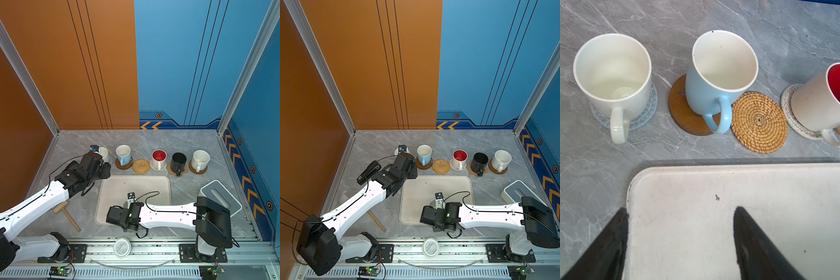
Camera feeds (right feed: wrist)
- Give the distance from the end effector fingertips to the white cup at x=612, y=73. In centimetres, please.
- 21.9 cm
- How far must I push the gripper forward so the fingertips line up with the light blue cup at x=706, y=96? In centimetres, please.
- 14.9 cm
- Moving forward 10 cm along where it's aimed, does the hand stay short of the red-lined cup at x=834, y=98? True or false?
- true
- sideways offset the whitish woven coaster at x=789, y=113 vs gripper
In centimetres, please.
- right by 20.2 cm
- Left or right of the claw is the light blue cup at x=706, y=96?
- right
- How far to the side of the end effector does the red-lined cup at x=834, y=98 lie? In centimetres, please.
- right by 22.0 cm
